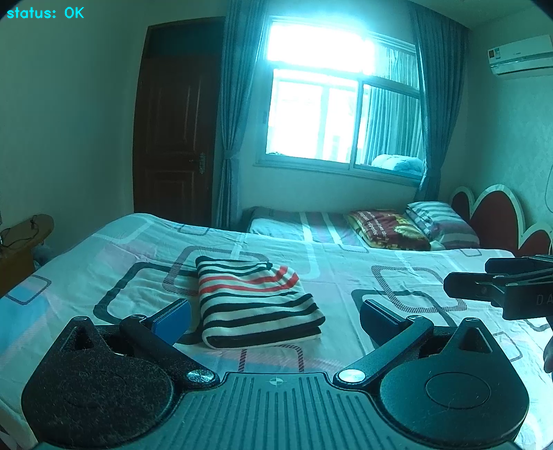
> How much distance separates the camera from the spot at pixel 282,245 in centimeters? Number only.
85
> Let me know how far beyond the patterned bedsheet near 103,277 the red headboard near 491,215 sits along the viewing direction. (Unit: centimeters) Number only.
104
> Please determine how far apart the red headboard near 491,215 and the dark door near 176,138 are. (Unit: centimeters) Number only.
283
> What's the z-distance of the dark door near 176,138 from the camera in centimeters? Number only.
209
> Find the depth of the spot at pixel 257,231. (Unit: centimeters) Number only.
174
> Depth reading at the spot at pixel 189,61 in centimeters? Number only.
185
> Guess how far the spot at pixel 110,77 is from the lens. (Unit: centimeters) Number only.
155
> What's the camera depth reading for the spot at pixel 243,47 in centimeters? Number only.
173
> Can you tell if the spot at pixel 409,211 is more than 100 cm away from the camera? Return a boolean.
true
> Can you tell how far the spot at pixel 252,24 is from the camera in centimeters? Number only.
166
